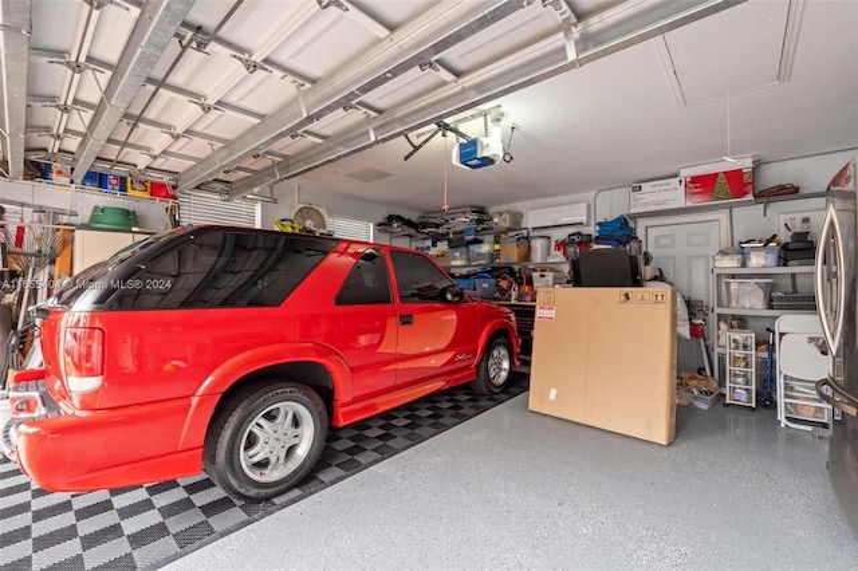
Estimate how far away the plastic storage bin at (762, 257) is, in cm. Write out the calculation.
Edge pixels: (744, 258), (779, 256)
Physical span ≈ 37.6 cm
Apparent span = √((779 − 744)² + (258 − 256)²) = 35 px
Focal length ≈ 370 px
Distance = focal length × physical span ÷ apparent span = 370 × 37.6 ÷ 35 = 397.5 cm
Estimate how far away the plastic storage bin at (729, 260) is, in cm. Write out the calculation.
Edge pixels: (713, 260), (742, 260)
Physical span ≈ 33.2 cm
Apparent span = 742 − 713 = 29 px
Distance = focal length × physical span ÷ apparent span = 370 × 33.2 ÷ 29 = 423.6 cm
